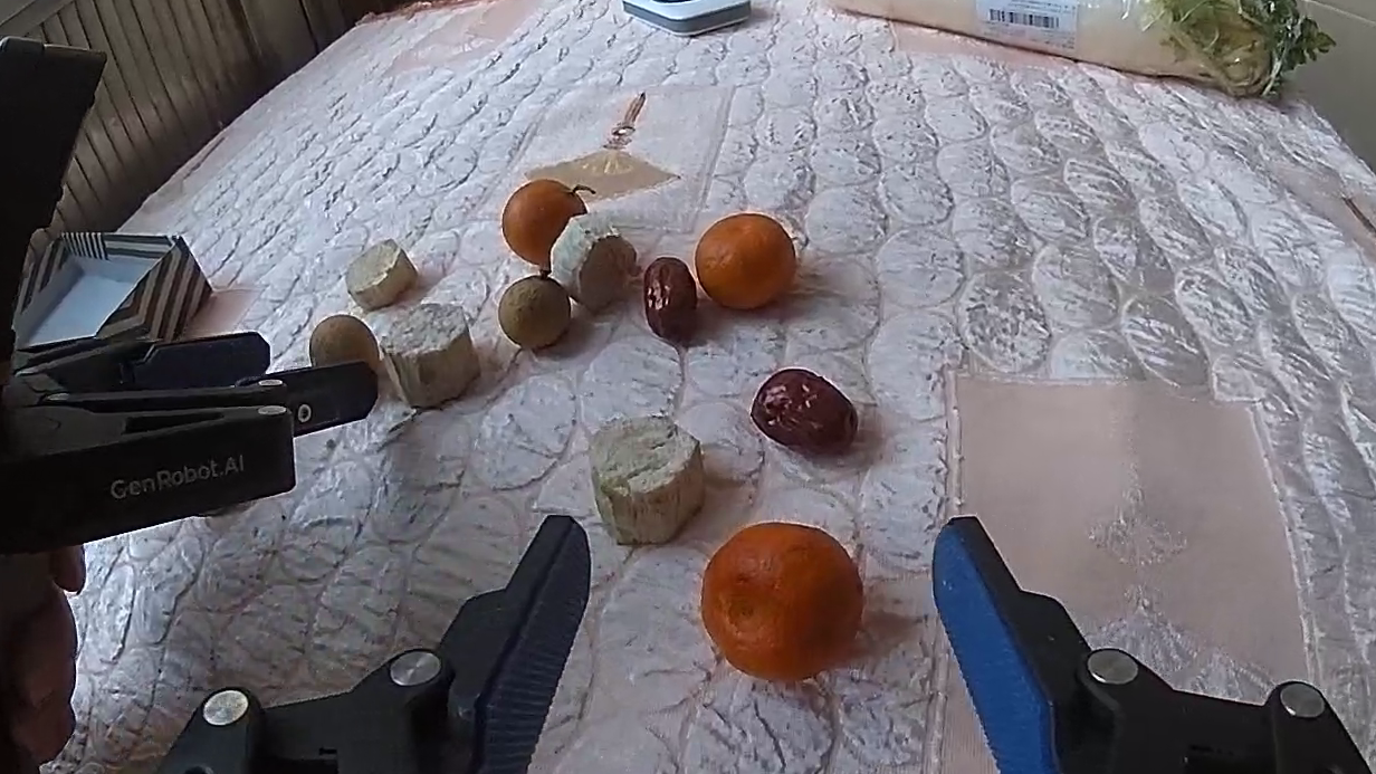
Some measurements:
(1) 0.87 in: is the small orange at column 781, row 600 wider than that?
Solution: yes
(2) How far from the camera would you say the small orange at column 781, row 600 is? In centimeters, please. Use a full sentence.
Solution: Seen from the camera, the small orange at column 781, row 600 lies at a depth of 12.6 cm.
